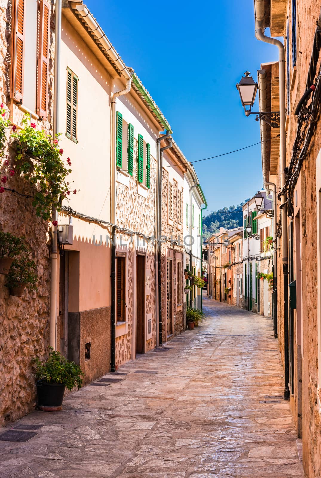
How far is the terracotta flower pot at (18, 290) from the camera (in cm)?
631.6
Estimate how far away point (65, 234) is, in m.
7.852
